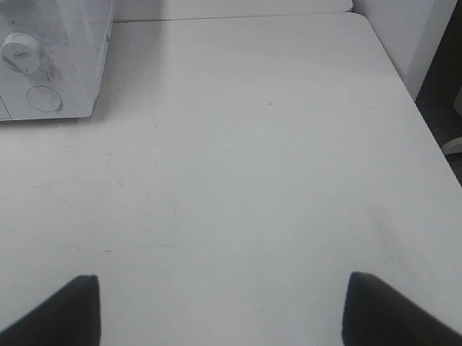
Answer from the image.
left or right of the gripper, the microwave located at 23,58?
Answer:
left
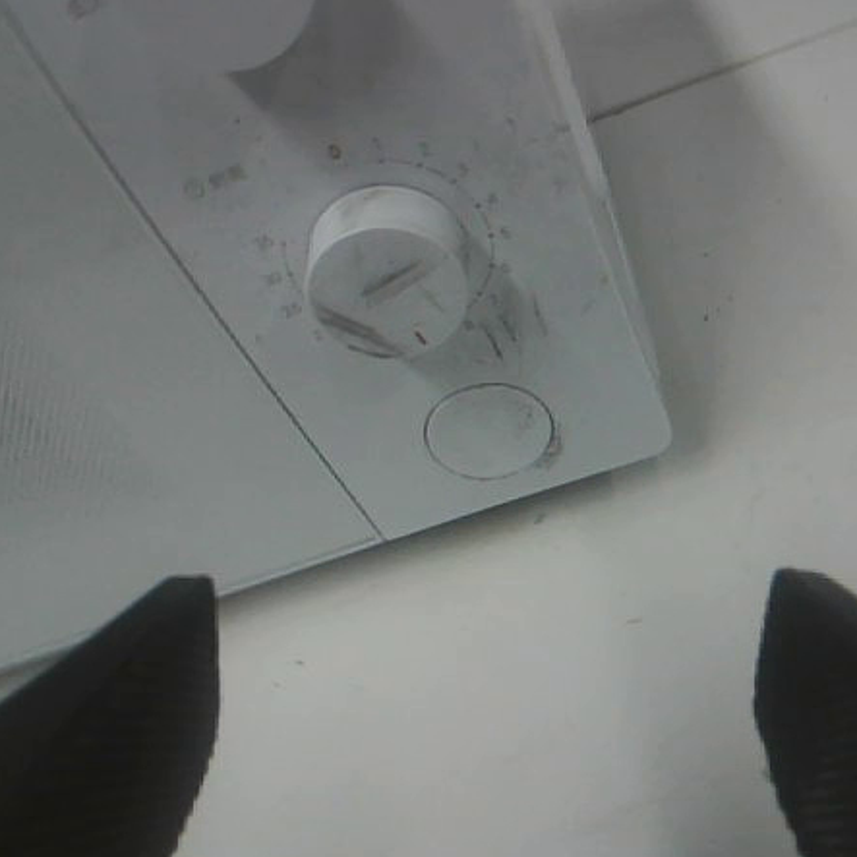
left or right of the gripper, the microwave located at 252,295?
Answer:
left
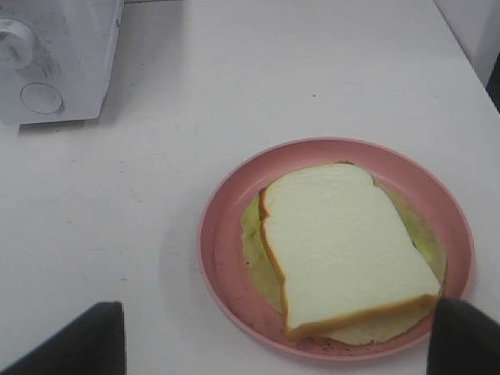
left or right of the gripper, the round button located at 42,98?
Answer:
left
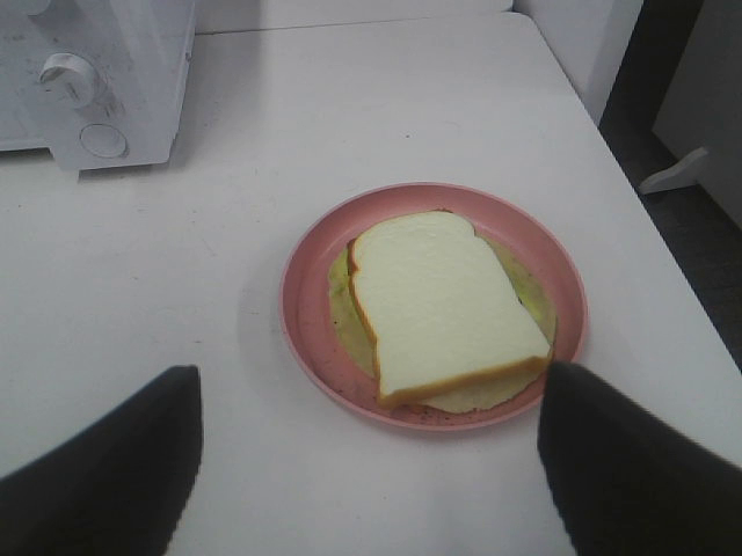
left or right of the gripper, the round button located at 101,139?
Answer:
left
